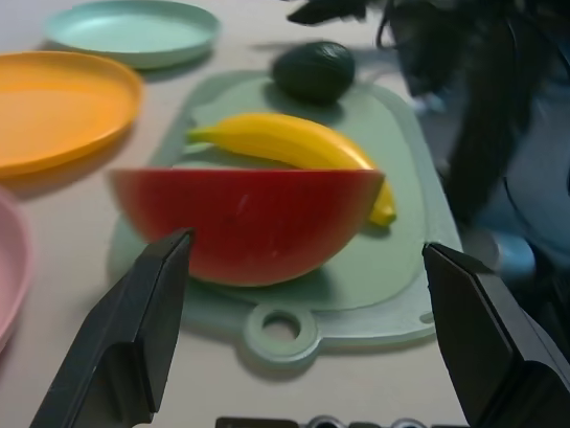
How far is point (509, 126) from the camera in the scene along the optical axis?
1.257 m

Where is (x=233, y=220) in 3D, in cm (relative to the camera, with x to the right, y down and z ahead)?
(-2.5, 0.3, 20.1)

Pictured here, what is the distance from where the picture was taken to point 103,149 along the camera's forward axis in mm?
325

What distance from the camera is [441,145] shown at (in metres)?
2.020

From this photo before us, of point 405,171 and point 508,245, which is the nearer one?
point 405,171

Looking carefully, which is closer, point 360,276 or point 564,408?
point 564,408

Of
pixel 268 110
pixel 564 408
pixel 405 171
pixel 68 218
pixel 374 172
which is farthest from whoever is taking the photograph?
pixel 268 110

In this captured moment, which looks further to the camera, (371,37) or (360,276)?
(371,37)

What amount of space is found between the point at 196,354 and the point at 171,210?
0.071 metres

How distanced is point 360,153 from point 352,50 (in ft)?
0.990

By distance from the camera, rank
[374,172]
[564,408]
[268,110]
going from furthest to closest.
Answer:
[268,110] > [374,172] > [564,408]

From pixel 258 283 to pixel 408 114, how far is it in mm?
259

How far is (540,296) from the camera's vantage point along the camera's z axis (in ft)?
1.251

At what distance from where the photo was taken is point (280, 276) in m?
0.215

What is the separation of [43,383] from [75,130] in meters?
0.230

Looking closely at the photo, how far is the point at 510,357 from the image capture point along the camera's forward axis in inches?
3.15

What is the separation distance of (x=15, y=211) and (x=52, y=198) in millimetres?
53

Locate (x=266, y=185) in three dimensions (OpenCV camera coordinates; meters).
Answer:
(-0.009, -0.013, 0.197)

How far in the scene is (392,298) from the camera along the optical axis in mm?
226

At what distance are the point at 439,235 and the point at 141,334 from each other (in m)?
0.227

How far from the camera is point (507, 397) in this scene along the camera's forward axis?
0.272ft

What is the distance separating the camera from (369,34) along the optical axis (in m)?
0.597

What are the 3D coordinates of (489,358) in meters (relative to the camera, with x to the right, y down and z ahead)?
(0.043, 0.031, 0.087)
